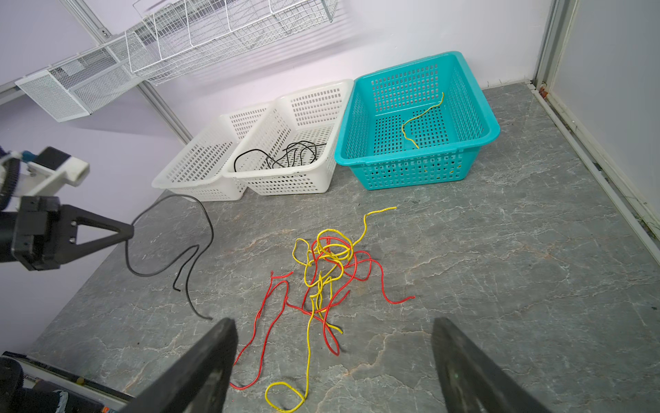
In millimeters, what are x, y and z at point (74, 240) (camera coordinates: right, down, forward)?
(-338, 51, 301)

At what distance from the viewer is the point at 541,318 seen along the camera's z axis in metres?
0.270

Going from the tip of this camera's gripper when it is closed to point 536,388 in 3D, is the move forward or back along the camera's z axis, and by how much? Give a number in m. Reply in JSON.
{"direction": "forward", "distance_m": 0.142}

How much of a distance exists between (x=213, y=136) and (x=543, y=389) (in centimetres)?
91.7

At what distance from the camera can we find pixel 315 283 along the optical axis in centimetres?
37.8

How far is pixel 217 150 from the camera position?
792mm

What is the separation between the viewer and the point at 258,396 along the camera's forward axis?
0.312 meters

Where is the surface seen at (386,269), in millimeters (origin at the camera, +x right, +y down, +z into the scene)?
(85, 105, 368)

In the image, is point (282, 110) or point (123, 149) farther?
point (123, 149)

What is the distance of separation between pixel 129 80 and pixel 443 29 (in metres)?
0.856

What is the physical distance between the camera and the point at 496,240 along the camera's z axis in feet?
1.128

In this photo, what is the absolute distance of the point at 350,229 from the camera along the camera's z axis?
0.442 metres

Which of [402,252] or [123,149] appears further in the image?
[123,149]

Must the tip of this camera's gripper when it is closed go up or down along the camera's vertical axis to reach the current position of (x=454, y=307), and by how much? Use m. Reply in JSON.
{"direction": "down", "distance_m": 0.084}

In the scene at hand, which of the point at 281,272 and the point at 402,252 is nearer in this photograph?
the point at 402,252

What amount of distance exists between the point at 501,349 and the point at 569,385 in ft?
0.188

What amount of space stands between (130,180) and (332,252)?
2.567 ft

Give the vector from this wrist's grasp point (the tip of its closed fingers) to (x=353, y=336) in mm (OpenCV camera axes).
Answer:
(28, 129, 227)

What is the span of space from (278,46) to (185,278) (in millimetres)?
620

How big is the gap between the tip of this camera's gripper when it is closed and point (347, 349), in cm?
26.2

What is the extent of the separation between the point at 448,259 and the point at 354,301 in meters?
0.154

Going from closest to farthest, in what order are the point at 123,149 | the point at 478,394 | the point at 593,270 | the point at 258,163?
the point at 478,394 → the point at 593,270 → the point at 258,163 → the point at 123,149

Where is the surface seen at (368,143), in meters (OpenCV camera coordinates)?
(0.088, -0.130, 0.589)

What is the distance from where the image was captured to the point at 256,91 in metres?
0.774

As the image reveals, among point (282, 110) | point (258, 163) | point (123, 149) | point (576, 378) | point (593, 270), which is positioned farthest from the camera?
point (123, 149)

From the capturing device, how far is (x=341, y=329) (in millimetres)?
333

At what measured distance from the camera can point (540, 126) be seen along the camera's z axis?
45.6cm
